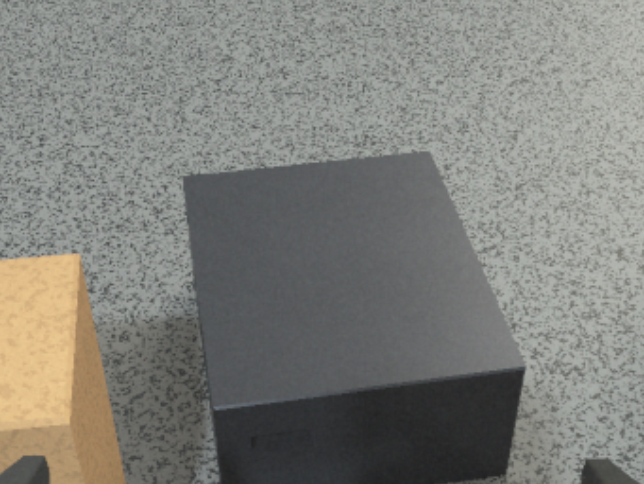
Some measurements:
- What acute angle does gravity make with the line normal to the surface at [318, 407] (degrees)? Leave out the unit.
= 90
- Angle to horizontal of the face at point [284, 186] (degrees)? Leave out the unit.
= 0
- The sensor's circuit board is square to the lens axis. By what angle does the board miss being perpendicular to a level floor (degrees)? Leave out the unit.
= 39
